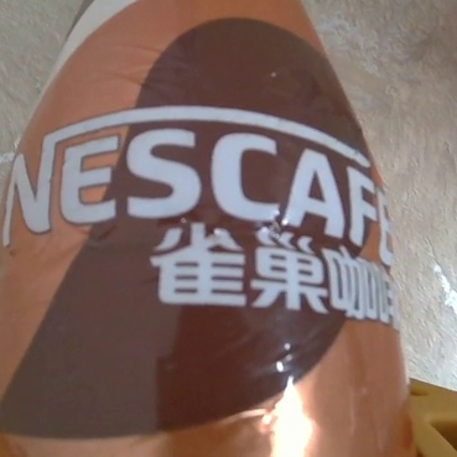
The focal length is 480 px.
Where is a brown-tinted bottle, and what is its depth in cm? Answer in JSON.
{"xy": [191, 353], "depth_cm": 4.6}
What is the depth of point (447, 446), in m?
0.06
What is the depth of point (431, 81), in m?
0.12
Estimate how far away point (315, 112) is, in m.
0.06
